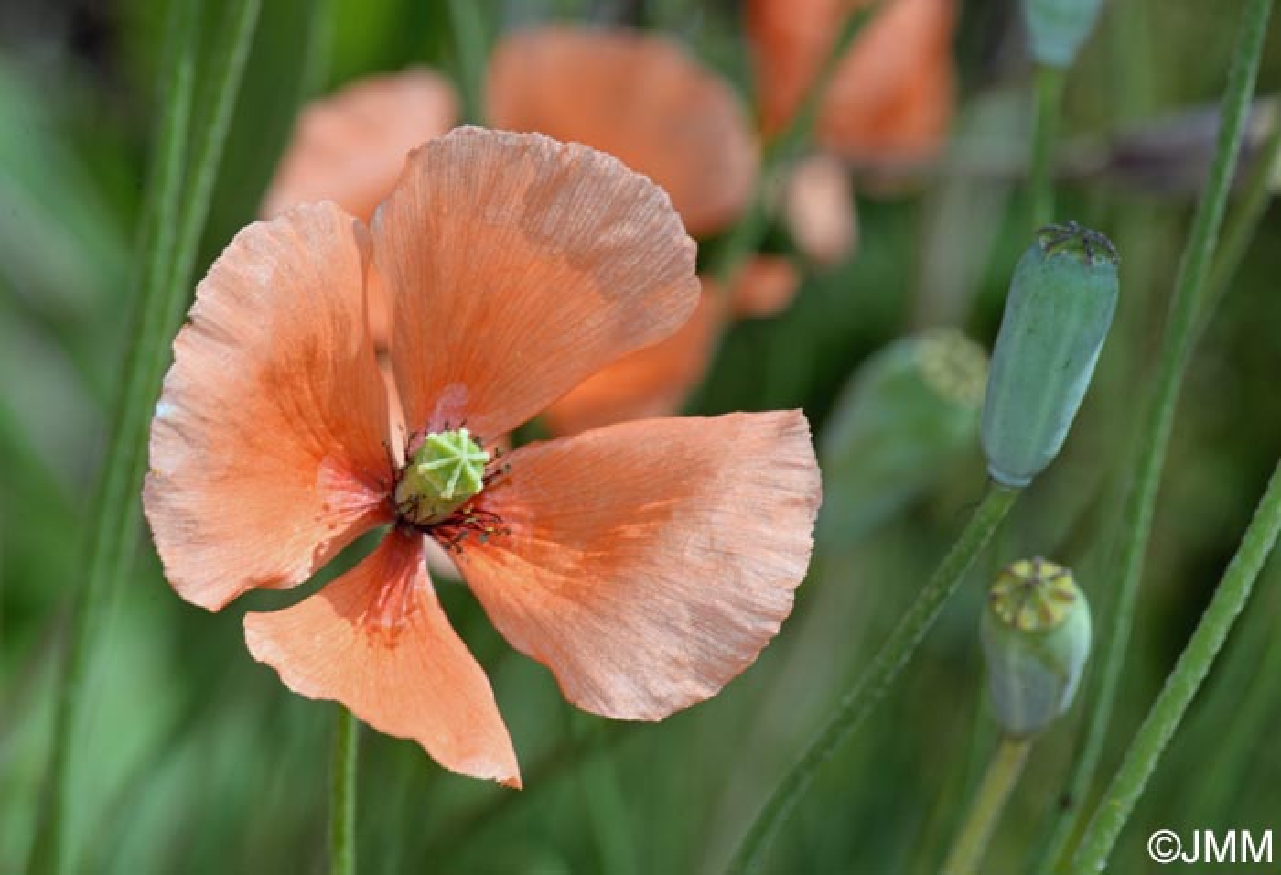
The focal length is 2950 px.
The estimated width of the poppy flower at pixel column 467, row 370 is five centimetres.
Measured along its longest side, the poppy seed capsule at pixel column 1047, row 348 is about two centimetres.
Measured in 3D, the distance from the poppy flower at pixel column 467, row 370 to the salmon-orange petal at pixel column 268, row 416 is two centimetres.
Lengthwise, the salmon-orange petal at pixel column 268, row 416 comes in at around three centimetres.
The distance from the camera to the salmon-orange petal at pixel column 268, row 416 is twenty centimetres.
